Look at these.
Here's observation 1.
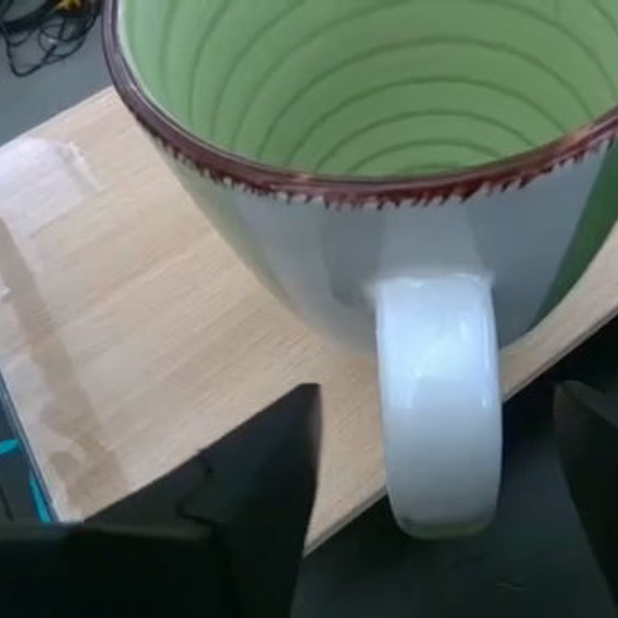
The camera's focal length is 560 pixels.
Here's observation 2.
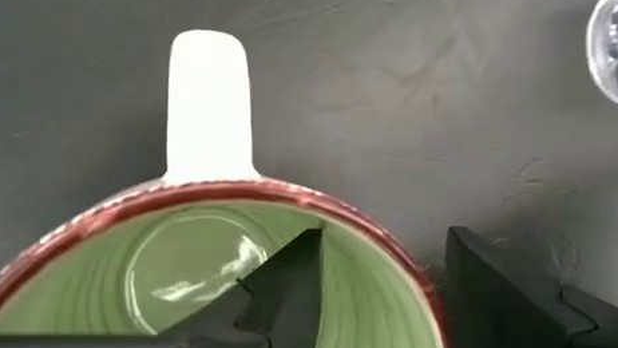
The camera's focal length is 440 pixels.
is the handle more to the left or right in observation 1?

right

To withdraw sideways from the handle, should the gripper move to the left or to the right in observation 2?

right

